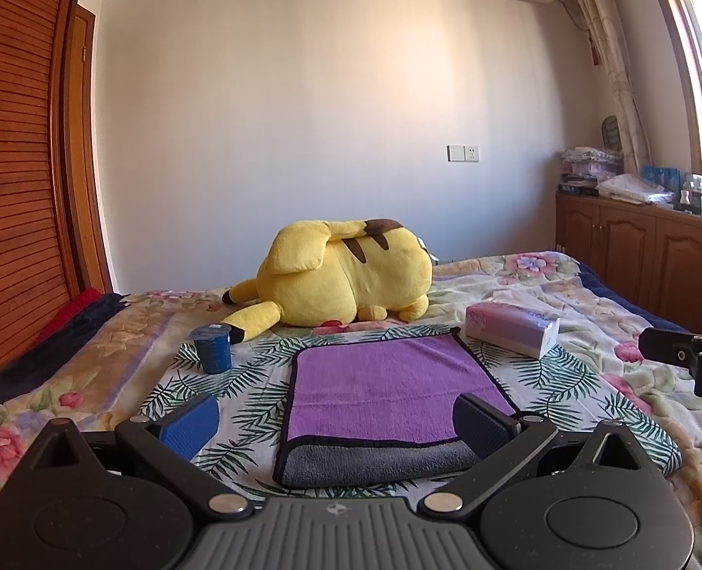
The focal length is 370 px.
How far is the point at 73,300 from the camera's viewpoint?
0.695m

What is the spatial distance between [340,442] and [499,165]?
1.727 meters

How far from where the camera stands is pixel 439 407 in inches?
16.04

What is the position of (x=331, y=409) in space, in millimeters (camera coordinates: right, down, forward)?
(-23, 148, 416)

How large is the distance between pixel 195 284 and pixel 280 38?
1.284 meters

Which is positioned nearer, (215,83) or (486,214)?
(215,83)

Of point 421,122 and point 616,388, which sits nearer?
point 616,388

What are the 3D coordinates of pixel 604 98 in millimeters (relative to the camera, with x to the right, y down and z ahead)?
(1443, -1094, 1499)

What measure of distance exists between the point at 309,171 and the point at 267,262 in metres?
1.046

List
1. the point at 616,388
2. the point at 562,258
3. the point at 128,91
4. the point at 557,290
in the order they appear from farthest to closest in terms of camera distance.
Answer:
the point at 128,91, the point at 562,258, the point at 557,290, the point at 616,388

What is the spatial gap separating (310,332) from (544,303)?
1.742 ft

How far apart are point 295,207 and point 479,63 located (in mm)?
1204

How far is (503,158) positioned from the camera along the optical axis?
166.3 centimetres

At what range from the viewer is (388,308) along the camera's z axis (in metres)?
0.759

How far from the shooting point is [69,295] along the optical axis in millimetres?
705

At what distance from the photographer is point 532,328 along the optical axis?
1.651 ft

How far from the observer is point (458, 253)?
1.776 m

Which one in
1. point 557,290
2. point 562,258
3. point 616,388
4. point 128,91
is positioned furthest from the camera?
point 128,91

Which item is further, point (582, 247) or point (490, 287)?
point (582, 247)

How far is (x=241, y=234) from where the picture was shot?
166.2 centimetres

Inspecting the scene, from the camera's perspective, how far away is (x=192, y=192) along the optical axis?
5.196 feet

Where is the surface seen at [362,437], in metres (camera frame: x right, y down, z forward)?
(0.013, 0.161, 0.363)

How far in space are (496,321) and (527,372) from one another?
4.29 inches
